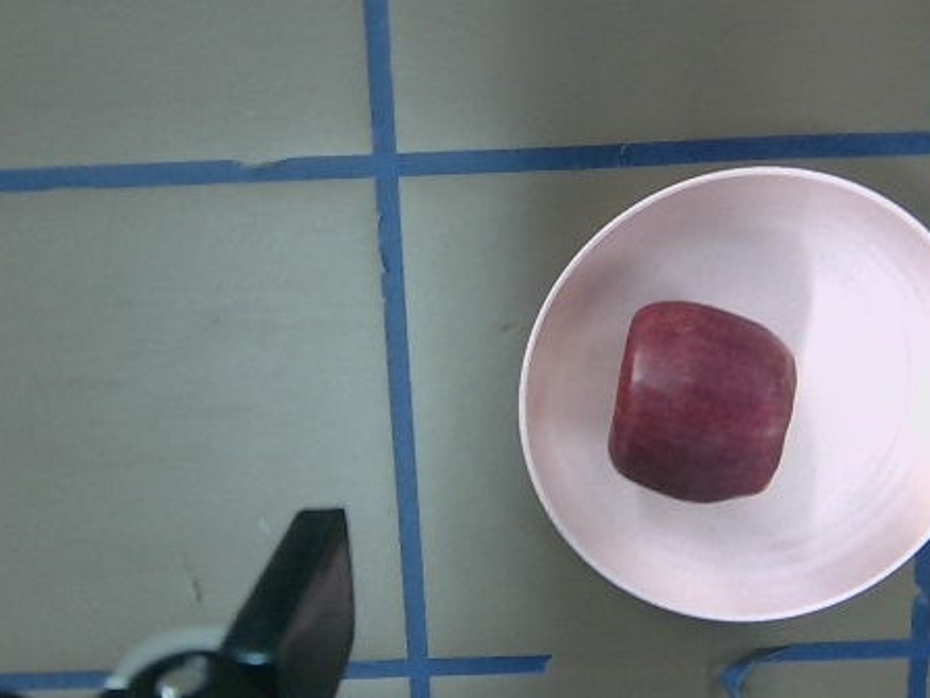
- width of the apple in scene (cm): 7
- camera-to-bowl distance (cm): 41
- camera-to-apple distance (cm): 36
- the bowl at x=804, y=252 distance from the apple at x=706, y=383 (cm): 9
